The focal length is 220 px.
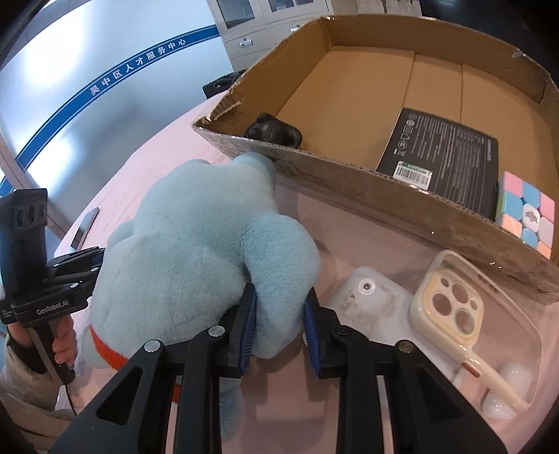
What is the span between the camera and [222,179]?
0.428 feet

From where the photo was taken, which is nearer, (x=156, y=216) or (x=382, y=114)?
(x=156, y=216)

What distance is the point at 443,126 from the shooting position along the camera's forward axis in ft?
0.39

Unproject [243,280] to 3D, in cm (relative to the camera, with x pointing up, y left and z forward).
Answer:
(-2.9, 1.9, 11.9)

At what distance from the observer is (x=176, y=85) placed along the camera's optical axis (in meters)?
0.99

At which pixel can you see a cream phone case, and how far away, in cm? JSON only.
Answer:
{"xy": [451, 307], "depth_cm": 8.2}

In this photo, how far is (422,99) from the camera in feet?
0.60

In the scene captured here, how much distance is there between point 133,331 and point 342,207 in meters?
0.18

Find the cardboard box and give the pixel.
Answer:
[349,175]

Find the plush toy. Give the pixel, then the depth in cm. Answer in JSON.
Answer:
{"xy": [196, 251], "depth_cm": 11.3}

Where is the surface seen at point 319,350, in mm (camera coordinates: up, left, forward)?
(-45, -16, 70)

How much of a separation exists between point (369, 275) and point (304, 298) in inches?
1.71

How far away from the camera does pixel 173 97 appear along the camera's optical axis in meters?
1.04

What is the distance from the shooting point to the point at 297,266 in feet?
0.37

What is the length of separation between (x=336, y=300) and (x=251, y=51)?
1377 millimetres

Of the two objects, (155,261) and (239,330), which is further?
(155,261)

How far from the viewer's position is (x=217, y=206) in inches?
4.81

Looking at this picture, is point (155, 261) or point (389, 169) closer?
point (155, 261)

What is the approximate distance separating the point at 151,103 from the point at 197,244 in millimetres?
1355

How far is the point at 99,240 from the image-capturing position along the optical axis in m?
0.29

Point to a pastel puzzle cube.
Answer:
(528, 213)
